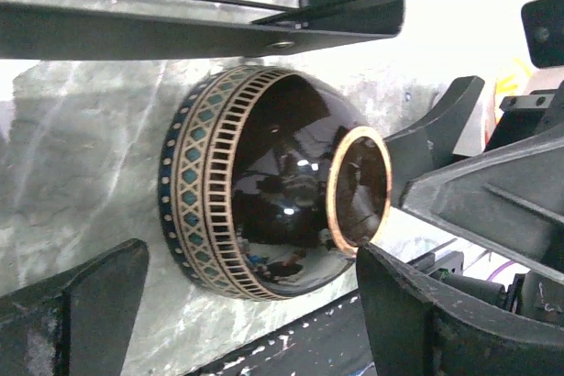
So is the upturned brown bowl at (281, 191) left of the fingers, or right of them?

right

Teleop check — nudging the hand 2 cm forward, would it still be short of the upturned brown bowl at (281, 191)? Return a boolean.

False

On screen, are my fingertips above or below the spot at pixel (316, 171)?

Below

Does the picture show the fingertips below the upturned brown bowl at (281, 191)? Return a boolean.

True

